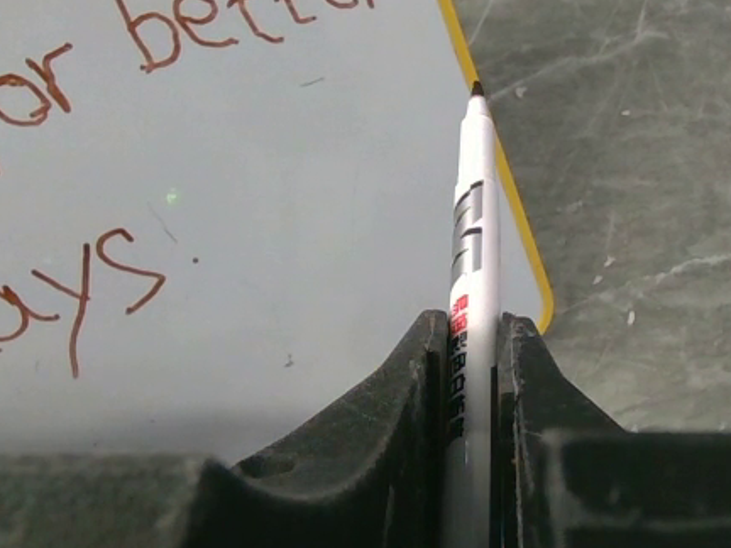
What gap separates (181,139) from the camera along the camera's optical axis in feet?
1.107

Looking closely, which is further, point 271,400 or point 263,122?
point 271,400

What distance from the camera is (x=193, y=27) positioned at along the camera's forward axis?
320mm

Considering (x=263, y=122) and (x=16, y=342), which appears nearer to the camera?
(x=263, y=122)

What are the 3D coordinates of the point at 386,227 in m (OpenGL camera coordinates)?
(0.011, 0.023, -0.360)

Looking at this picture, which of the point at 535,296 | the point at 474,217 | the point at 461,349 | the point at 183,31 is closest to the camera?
the point at 461,349

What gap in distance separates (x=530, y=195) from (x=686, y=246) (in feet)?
0.344

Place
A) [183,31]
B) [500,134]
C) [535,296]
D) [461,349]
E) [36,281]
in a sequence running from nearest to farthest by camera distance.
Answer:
[461,349]
[183,31]
[36,281]
[535,296]
[500,134]

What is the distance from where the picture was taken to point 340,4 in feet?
1.053

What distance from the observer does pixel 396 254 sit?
0.366 m

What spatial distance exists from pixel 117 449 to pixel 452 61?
0.811ft

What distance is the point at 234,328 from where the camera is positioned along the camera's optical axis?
37.2 centimetres

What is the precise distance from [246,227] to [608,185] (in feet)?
0.779

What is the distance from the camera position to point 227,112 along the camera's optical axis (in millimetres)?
334

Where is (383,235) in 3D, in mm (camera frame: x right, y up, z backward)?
(10, 19, -362)

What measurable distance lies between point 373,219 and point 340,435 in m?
0.270

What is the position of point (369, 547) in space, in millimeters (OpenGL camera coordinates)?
(1, -24, -67)

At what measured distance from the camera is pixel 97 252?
0.353 meters

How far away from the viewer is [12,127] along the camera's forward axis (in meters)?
0.330

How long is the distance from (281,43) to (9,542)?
0.310 meters

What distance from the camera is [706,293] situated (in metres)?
0.409
